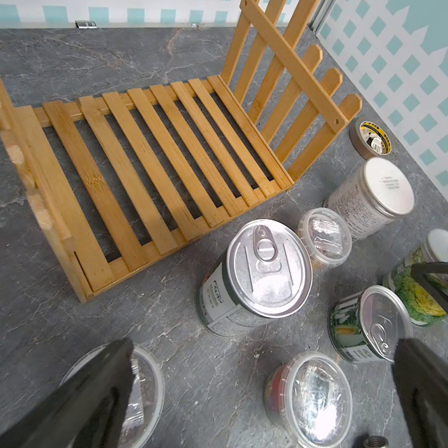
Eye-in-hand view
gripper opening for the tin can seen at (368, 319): 9.4 cm.
